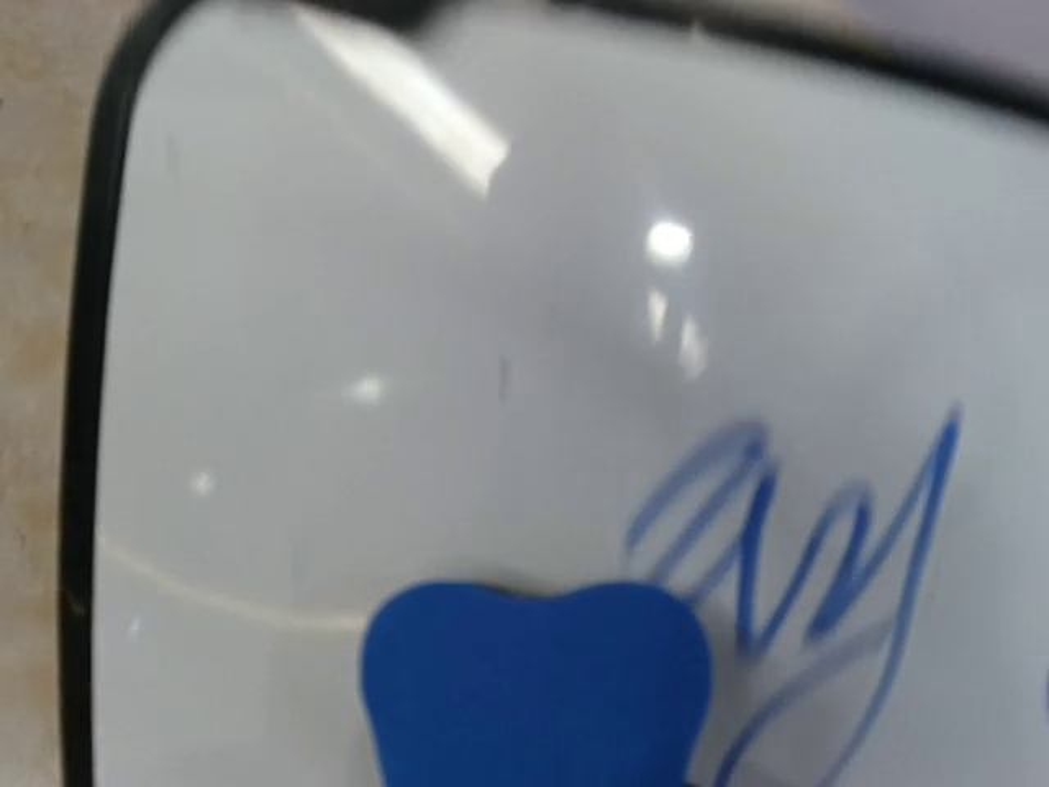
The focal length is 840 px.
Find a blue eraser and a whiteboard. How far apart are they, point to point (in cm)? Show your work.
Blue eraser: at (577, 689), depth ~ 8.6 cm
Whiteboard: at (530, 299), depth ~ 9.5 cm
Gap across the image ~ 4.2 cm
Depth gap = 9.5 - 8.6 = 0.9 cm
Distance = sqrt(gap across the image**2 + depth gap**2) = sqrt(4.2**2 + 0.9**2) = 4.3 cm
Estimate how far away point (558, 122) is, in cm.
9.3
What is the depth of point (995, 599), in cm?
9.7
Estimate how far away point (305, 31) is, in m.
0.089
